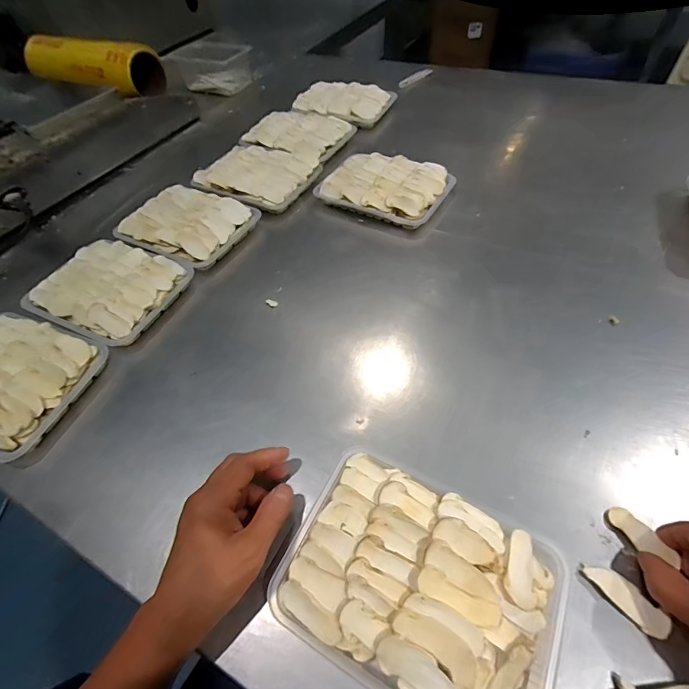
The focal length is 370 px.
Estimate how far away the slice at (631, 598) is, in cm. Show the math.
Edges: (585, 565), (665, 639)
True size ≈ 7.6 cm
Size in the image = √((665 − 585)² + (639 − 565)²) = 109 px
Distance from the camera = focal length × true size / size in the image = 370 × 7.6 / 109 = 25.8 cm
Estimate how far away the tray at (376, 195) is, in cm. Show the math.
Edges: (313, 192), (455, 178)
True size ≈ 21.4 cm
Size in the image = √((455 − 313)² + (192 − 178)²) = 143 px
Distance from the camera = focal length × true size / size in the image = 370 × 21.4 / 143 = 55.4 cm
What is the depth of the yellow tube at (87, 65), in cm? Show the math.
Edges: (23, 54), (166, 75)
True size ≈ 30.2 cm
Size in the image = √((166 − 23)² + (75 − 54)²) = 145 px
Distance from the camera = focal length × true size / size in the image = 370 × 30.2 / 145 = 77.1 cm
